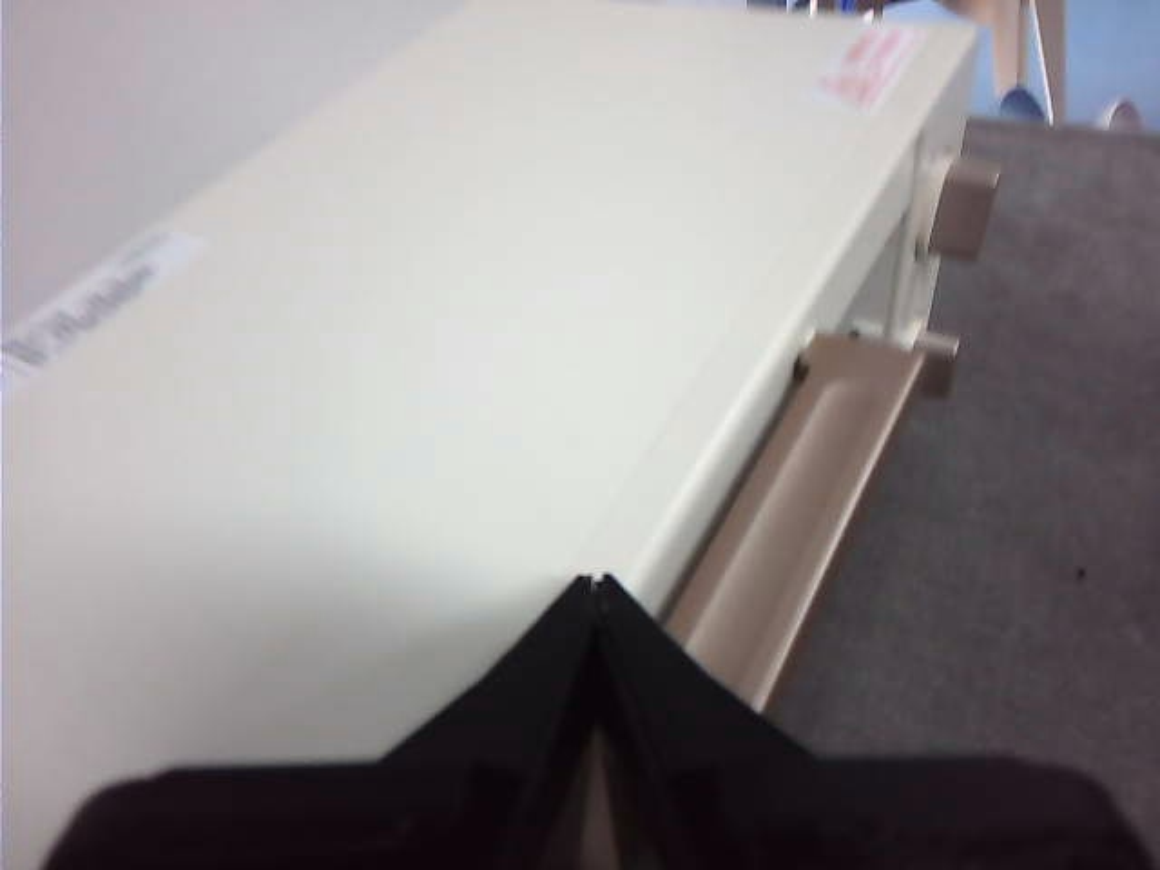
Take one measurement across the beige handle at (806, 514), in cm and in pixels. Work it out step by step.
True size ≈ 2.3 cm
Edges: (742, 485), (844, 532)
Size in pixels = √((844 − 742)² + (532 − 485)²) = 112 px
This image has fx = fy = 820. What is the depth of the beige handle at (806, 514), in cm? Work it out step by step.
Depth = focal length × true size ÷ size in pixels = 820 × 2.3 ÷ 112 = 16.8 cm
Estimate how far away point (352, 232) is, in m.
0.230
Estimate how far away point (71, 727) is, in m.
0.144
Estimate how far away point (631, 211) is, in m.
0.218
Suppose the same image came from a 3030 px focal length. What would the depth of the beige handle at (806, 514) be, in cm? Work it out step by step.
Depth = focal length × true size ÷ size in pixels = 3030 × 2.3 ÷ 112 = 62.2 cm
